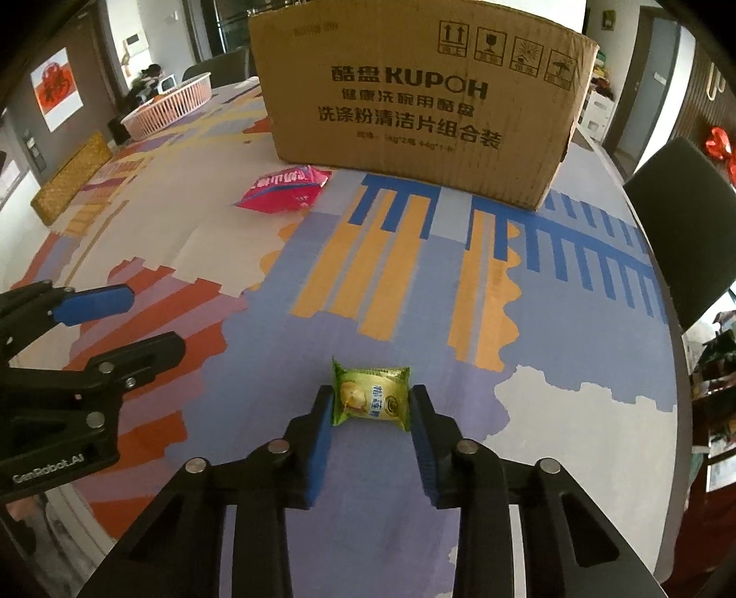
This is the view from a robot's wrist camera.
Give the pixel coordinates of a cardboard box.
(423, 101)

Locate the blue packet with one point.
no blue packet in this image

Locate a pink snack bag and estimate the distance from the camera (m).
(285, 189), 0.155 m

I need to know: is the spot at (215, 95) over 0.2 m from the camera? Write 1 for yes and 0 for no.
1

Do you have the small green snack packet in sight? Write 1 for yes and 0 for no.
1

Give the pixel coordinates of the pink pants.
can't see any pink pants

